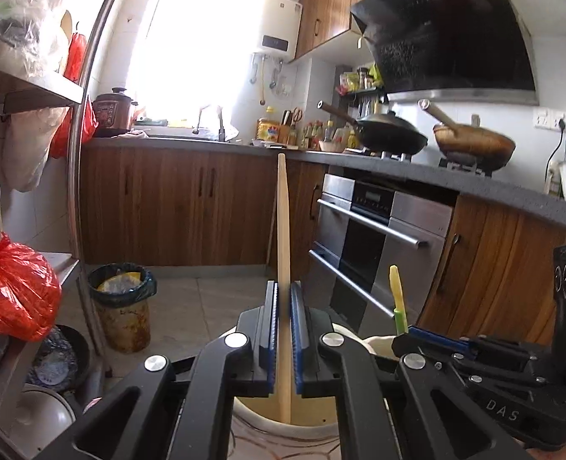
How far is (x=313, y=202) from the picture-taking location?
1104 mm

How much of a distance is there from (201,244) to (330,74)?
1.508 meters

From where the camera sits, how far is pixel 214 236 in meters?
1.421

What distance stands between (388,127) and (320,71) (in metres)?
1.051

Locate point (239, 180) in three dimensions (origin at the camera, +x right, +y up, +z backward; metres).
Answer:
(-0.234, 0.270, -1.381)

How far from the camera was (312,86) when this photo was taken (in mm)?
1662

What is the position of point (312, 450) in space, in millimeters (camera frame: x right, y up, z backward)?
(13, -96, -81)

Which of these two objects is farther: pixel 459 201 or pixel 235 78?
pixel 235 78

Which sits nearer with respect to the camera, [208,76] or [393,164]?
[393,164]

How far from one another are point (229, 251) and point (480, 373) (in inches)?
57.24

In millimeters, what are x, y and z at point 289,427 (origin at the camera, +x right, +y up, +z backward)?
(3, -75, -77)

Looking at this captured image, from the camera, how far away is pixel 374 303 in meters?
0.688

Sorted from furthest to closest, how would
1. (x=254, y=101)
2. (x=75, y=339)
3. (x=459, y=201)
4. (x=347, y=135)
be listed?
(x=254, y=101) → (x=347, y=135) → (x=75, y=339) → (x=459, y=201)

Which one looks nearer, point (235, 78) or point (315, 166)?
point (315, 166)

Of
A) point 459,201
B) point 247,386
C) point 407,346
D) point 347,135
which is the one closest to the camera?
point 247,386

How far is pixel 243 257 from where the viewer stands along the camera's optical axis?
1531 mm

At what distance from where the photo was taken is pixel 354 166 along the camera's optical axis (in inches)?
31.84

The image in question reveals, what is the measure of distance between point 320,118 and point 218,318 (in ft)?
4.830

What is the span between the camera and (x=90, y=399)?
456mm

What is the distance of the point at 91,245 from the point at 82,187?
32.4cm

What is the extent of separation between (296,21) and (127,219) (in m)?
1.856

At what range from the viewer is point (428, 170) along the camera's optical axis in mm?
541

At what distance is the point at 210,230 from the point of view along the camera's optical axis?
1400 mm
